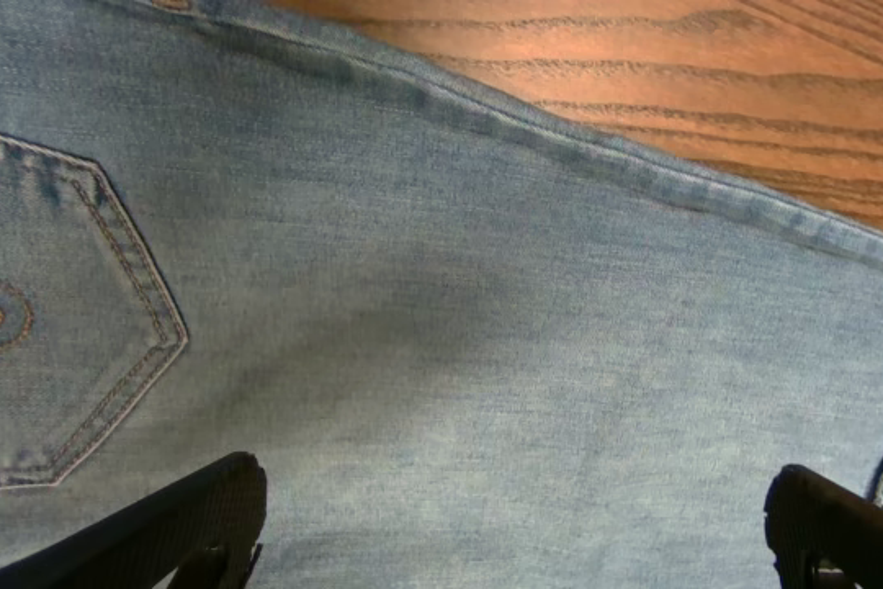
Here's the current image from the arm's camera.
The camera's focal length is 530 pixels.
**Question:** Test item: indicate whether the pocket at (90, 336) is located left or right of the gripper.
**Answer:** Left

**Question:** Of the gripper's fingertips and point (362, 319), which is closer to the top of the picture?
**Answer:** Point (362, 319)

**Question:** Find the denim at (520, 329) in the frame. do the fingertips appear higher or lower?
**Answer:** Lower

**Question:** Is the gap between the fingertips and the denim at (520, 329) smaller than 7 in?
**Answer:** Yep

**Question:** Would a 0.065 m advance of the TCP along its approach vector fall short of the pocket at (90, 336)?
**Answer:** Yep

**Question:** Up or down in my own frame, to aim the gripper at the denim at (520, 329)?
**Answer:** Down

